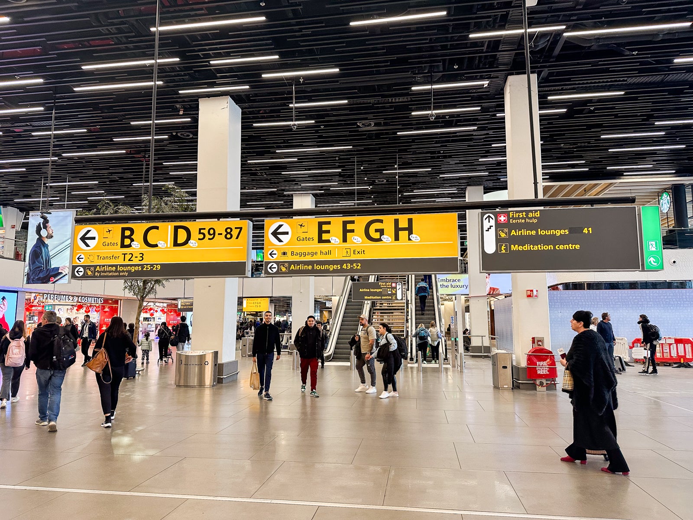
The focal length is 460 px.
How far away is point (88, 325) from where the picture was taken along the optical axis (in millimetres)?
16406

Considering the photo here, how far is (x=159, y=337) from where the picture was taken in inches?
702

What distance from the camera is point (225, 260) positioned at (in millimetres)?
6441

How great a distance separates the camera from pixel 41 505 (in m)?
3.65

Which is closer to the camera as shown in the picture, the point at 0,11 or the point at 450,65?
the point at 0,11

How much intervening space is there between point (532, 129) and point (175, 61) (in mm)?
7705

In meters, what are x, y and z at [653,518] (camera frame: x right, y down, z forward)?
(2.32, 1.95, 3.45)

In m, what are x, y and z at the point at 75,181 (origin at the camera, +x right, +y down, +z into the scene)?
(-10.76, -3.10, 18.19)

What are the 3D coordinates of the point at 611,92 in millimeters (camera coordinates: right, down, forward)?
(6221, -3942, 10758)

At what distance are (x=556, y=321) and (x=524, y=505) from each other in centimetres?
1763

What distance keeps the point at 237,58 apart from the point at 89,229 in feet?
15.6

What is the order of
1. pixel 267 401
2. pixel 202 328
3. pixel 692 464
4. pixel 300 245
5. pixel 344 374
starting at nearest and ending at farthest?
pixel 692 464
pixel 300 245
pixel 267 401
pixel 202 328
pixel 344 374

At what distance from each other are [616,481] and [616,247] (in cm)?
261

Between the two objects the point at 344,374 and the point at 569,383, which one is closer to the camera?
the point at 569,383

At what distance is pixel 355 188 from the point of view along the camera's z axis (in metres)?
18.7

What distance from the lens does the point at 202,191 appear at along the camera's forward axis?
37.1ft

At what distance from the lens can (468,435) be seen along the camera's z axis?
19.8 feet

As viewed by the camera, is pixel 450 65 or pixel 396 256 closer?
pixel 396 256

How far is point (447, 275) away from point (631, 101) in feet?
46.0

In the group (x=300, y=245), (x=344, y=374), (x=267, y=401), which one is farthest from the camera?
(x=344, y=374)

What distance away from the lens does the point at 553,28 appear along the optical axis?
8.30 meters

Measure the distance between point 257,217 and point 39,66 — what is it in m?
7.66

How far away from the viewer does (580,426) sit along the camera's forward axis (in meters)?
4.86
